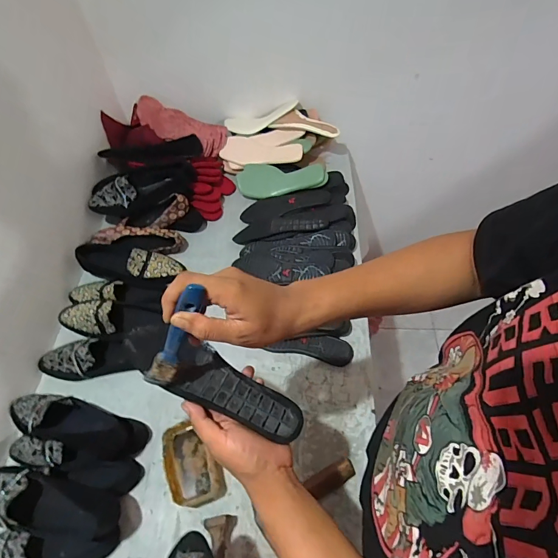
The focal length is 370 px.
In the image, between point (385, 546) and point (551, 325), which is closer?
point (551, 325)

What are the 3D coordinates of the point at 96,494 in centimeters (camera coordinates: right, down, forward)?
(-29.1, 34.2, 61.2)

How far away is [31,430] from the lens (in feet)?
2.16

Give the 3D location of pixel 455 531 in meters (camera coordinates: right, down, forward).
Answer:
(0.130, 0.184, 0.272)

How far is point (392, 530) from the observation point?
355mm

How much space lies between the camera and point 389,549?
34.2 cm

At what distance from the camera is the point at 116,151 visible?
3.182 feet

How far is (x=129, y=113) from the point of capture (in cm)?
114.8

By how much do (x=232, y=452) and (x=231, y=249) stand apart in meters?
0.63

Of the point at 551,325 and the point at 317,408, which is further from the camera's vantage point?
the point at 317,408

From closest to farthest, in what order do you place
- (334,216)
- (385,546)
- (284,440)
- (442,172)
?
(385,546) → (284,440) → (334,216) → (442,172)

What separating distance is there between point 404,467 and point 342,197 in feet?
2.50

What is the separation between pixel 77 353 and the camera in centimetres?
75.7

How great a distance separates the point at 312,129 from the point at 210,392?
2.742ft

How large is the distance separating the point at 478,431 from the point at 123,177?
35.96 inches

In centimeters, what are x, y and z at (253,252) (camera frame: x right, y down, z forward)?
(-6.1, -6.9, 90.6)

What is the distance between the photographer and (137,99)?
3.630 ft

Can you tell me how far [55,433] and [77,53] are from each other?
0.94 meters

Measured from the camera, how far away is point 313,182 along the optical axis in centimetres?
99.8

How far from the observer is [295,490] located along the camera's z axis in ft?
1.30

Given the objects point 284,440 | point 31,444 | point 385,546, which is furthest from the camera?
point 31,444

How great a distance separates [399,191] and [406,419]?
3.740 ft

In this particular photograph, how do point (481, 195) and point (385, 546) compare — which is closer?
point (385, 546)
